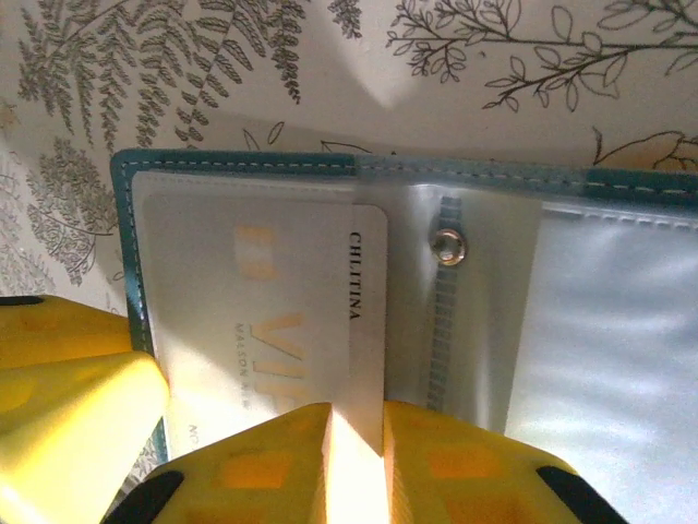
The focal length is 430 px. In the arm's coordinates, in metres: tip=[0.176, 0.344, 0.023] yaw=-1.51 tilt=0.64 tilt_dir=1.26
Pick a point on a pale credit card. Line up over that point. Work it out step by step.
Pale credit card: pixel (262, 317)
Going straight down, the gripper lands at: (357, 424)
Gap right in the picture ≈ -0.020 m
Gap up in the picture ≈ 0.024 m
Picture right, in the arm's axes = (cos(yaw), sin(yaw)) = (cos(-1.51), sin(-1.51)) = (0.061, -0.998)
Picture up, in the arm's axes = (-sin(yaw), cos(yaw)) = (0.998, 0.061)
Move = gap right × picture right + gap up × picture up = -0.020 × (0.061, -0.998) + 0.024 × (0.998, 0.061) = (0.023, 0.021) m
New position = tip + move = (0.176, 0.344) + (0.023, 0.021) = (0.199, 0.365) m
Length of the move = √(0.023² + 0.021²) = 0.031 m
Lined up already (within 0.02 m)? 0.031 ≥ 0.02, so no
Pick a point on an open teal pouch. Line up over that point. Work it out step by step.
Open teal pouch: pixel (127, 218)
Going straight down, the gripper lands at: (357, 424)
Gap right in the picture ≈ -0.050 m
Gap up in the picture ≈ 0.045 m
Picture right, in the arm's axes = (cos(yaw), sin(yaw)) = (cos(-1.51), sin(-1.51)) = (0.061, -0.998)
Picture up, in the arm's axes = (-sin(yaw), cos(yaw)) = (0.998, 0.061)
Move = gap right × picture right + gap up × picture up = -0.050 × (0.061, -0.998) + 0.045 × (0.998, 0.061) = (0.042, 0.053) m
New position = tip + move = (0.176, 0.344) + (0.042, 0.053) = (0.218, 0.397) m
Length of the move = √(0.042² + 0.053²) = 0.068 m
Lined up already (within 0.02 m)? 0.068 ≥ 0.02, so no
